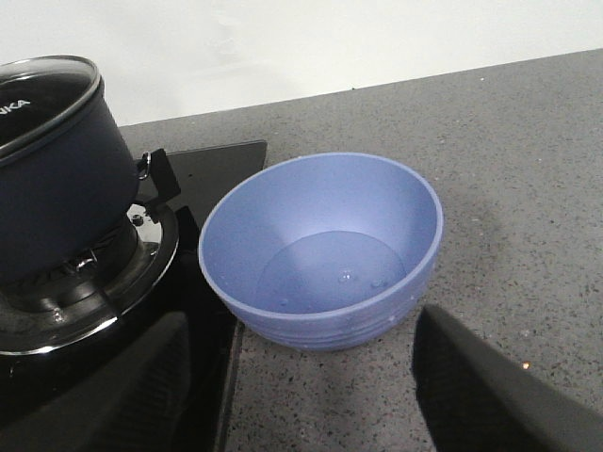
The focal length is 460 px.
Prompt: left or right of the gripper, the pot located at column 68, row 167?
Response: left

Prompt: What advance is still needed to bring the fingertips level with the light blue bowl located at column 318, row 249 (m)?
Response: about 0.222 m

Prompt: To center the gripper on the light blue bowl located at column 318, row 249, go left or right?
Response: right

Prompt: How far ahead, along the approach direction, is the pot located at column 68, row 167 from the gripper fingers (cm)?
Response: about 17.6 cm

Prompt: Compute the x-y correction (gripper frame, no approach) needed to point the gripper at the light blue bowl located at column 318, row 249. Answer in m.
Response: right 0.013 m, then down 0.076 m

